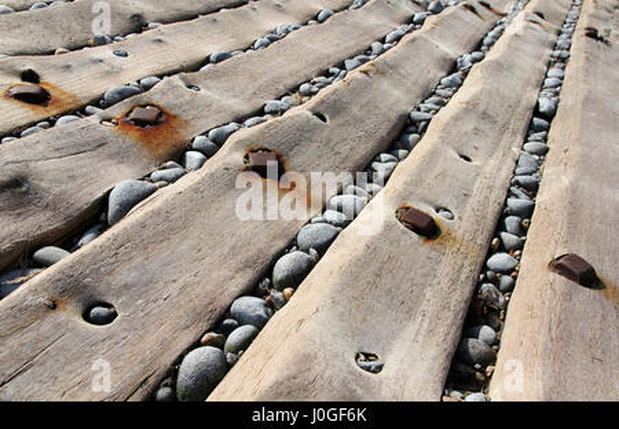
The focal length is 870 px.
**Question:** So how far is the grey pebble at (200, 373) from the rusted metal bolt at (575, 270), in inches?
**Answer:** About 16.5 in.

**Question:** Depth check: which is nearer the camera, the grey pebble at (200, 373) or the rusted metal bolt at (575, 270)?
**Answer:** The grey pebble.

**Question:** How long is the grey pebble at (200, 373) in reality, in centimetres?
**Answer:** About 5.6 cm.

